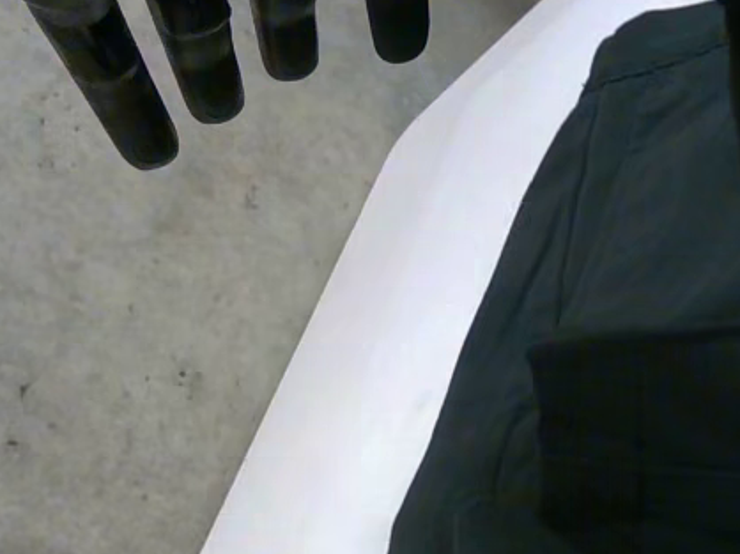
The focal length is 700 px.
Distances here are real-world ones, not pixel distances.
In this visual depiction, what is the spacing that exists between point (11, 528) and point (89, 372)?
0.122m

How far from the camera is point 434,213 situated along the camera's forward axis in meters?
0.545

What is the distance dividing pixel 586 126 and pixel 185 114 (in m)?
0.487

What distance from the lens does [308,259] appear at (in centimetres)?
71.8

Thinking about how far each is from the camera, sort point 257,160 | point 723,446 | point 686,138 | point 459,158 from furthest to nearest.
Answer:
1. point 257,160
2. point 459,158
3. point 686,138
4. point 723,446

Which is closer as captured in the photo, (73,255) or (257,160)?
(73,255)

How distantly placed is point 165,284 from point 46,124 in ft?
0.543

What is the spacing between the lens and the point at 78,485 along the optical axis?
0.494 m

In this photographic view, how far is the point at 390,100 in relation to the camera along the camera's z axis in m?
0.923

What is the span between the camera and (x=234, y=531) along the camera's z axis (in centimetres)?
48.2

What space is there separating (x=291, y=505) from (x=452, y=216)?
0.229m

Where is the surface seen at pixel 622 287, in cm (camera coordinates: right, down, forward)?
(8.7, 0.4, 23.5)

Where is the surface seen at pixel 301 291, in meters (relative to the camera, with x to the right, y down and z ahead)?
(-0.066, 0.015, 0.692)

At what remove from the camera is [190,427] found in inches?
22.08

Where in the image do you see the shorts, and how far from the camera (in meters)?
[701,475], 0.148 meters

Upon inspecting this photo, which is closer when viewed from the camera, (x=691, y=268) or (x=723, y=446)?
(x=723, y=446)

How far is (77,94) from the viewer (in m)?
0.644

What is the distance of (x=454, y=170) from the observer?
1.886 ft
